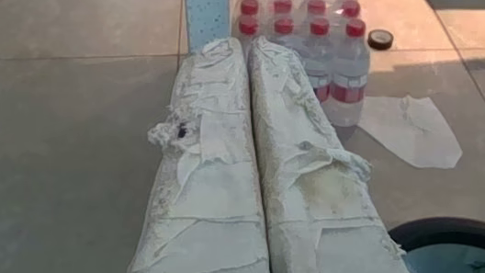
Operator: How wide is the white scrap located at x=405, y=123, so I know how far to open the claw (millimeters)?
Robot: Around 168 mm
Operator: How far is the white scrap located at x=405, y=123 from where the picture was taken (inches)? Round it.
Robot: Around 45 in
